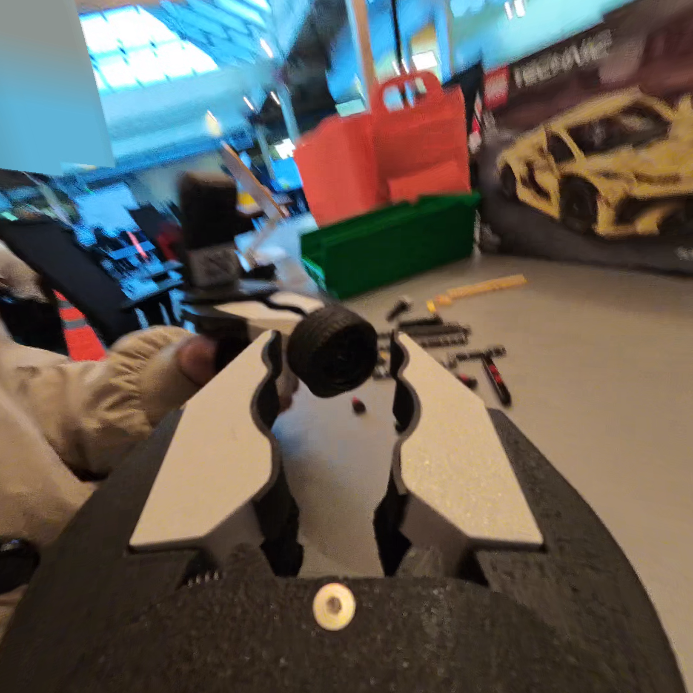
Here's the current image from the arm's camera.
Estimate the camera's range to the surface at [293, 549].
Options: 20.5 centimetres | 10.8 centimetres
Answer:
20.5 centimetres
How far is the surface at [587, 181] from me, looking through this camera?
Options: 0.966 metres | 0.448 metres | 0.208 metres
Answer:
0.448 metres
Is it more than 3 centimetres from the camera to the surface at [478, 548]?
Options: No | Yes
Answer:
Yes
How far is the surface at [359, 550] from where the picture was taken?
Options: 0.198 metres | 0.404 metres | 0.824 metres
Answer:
0.198 metres
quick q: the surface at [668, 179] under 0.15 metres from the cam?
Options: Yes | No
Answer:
No
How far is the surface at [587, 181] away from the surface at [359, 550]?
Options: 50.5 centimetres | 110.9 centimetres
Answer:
50.5 centimetres
